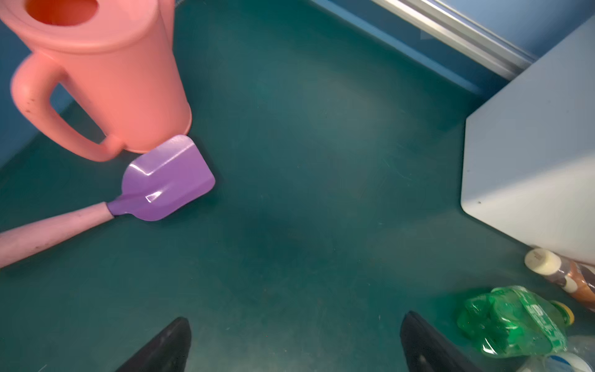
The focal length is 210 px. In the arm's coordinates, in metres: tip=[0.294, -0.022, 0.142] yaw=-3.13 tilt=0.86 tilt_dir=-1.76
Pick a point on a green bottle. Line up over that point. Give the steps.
Green bottle: pixel (513, 324)
Spot straight below the gripper: (262, 303)
Gap right in the picture ~ 0.255 m
Gap up in the picture ~ -0.020 m
Picture right, in the arm's axes = (cos(yaw), sin(yaw)) = (cos(-3.13), sin(-3.13)) = (-1.000, -0.012)
Picture up, in the arm's axes = (-sin(yaw), cos(yaw)) = (0.012, -1.000)
Move = gap right * picture right + gap up * picture up = 0.255 * (-1.000, -0.012) + (-0.020) * (0.012, -1.000) = (-0.255, 0.017) m
New position = tip + move = (0.294, -0.022) + (-0.255, 0.017) = (0.039, -0.005) m
Length of the move = sqrt((-0.255)**2 + 0.017**2) = 0.256 m
Lined up before the move (within 0.02 m)? 0.256 >= 0.02, so no
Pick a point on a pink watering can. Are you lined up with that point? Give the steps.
Pink watering can: pixel (100, 44)
Spot straight below the gripper: (262, 303)
Gap right in the picture ~ -0.122 m
Gap up in the picture ~ 0.149 m
Picture right, in the arm's axes = (cos(yaw), sin(yaw)) = (cos(-3.13), sin(-3.13)) = (-1.000, -0.012)
Picture up, in the arm's axes = (-sin(yaw), cos(yaw)) = (0.012, -1.000)
Move = gap right * picture right + gap up * picture up = -0.122 * (-1.000, -0.012) + 0.149 * (0.012, -1.000) = (0.124, -0.148) m
New position = tip + move = (0.294, -0.022) + (0.124, -0.148) = (0.418, -0.170) m
Length of the move = sqrt(0.124**2 + (-0.148)**2) = 0.193 m
Lined up (within 0.02 m)? 0.193 >= 0.02, so no
